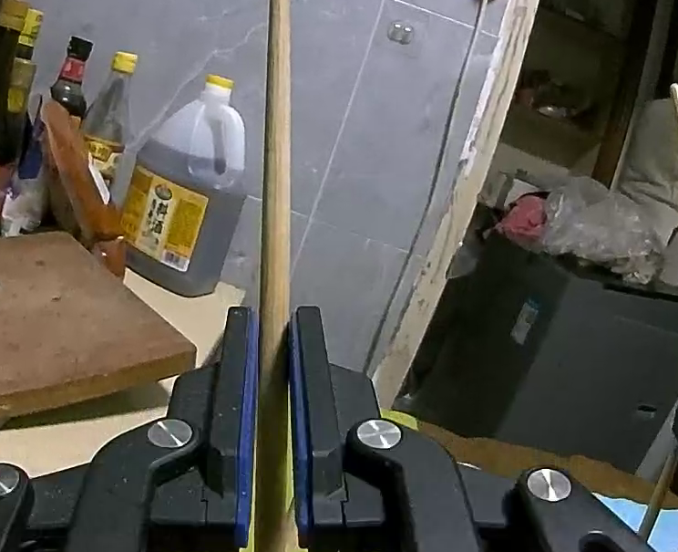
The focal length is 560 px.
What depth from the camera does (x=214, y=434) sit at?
0.085 m

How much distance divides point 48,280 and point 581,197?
1.201 meters

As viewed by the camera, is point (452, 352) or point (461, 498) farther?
point (452, 352)

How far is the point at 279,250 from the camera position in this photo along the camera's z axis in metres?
0.134

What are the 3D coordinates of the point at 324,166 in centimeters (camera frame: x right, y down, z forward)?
(-1.7, -13.6, 69.2)

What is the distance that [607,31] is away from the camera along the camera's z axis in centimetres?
179.0

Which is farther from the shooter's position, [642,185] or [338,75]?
[642,185]

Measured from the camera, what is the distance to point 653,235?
1220 millimetres

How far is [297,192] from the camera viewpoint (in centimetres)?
70.1

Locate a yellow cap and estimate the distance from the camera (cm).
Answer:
(220, 83), 60.5 cm

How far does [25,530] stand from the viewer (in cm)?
6.4

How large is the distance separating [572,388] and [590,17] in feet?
4.654

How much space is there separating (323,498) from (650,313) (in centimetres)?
127.9

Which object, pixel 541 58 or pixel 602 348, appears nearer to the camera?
pixel 602 348

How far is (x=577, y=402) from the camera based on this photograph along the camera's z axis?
3.857 feet

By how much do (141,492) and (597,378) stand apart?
1269 millimetres

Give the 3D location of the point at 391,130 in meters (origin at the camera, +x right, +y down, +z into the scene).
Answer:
(0.068, -0.179, 0.681)

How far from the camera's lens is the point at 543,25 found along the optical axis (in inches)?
72.56
